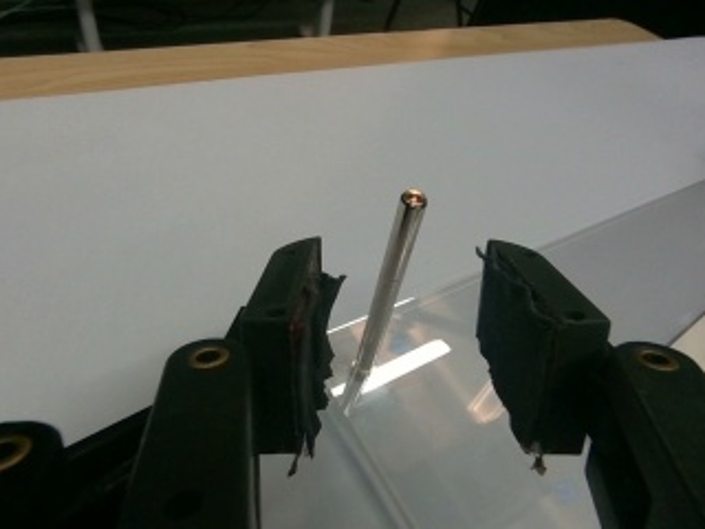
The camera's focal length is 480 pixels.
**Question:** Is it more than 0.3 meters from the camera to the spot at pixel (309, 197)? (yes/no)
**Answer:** No

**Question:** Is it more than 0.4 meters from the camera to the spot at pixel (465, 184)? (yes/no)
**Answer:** No

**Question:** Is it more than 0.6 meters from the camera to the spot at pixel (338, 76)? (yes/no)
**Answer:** No

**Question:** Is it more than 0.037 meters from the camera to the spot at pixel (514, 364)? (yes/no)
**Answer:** Yes

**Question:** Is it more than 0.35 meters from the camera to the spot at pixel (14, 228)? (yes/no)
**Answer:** No

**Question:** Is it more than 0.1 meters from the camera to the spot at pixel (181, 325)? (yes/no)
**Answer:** Yes

